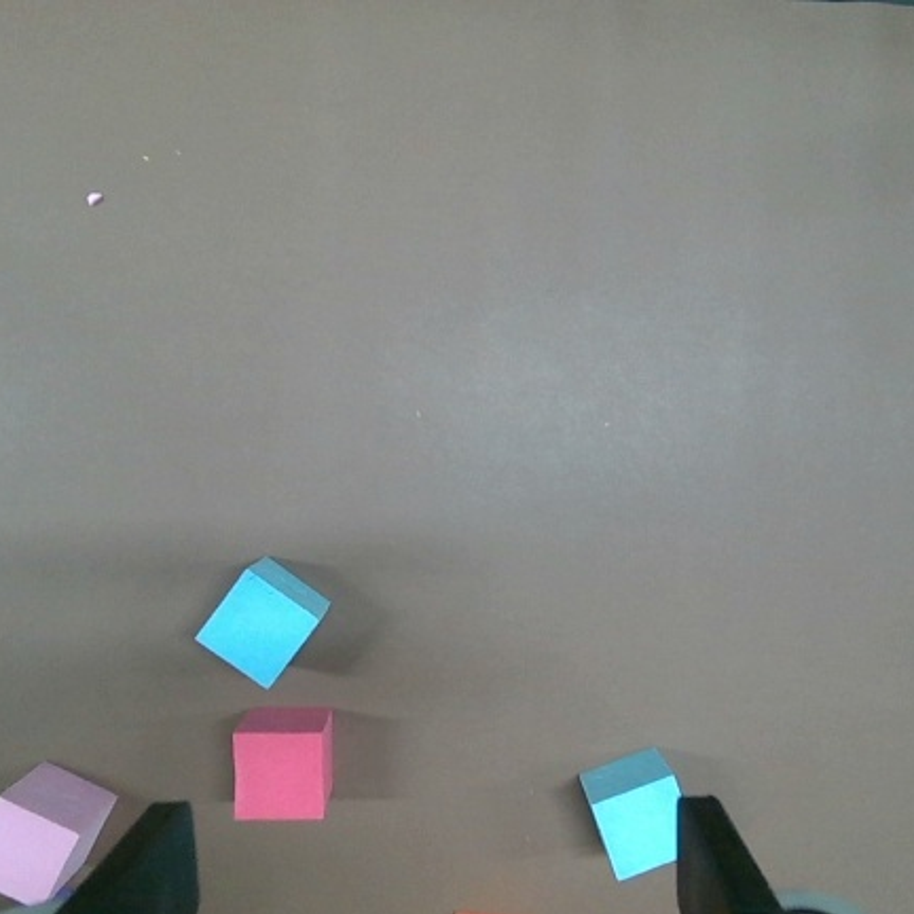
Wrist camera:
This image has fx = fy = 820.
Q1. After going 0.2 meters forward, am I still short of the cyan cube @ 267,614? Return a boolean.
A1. true

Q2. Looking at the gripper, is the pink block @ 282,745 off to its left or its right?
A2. Left.

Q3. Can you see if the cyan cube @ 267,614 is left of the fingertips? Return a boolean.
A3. true

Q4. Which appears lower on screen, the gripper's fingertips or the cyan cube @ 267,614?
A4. The gripper's fingertips.

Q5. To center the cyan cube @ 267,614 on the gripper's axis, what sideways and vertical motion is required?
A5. Left: 13.2 centimeters; down: 5.1 centimeters.

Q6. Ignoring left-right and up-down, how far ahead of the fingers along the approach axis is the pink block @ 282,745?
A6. Roughly 37.0 centimeters.

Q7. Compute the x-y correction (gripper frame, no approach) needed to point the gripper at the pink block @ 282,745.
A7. Left: 12.6 centimeters; down: 14.1 centimeters.

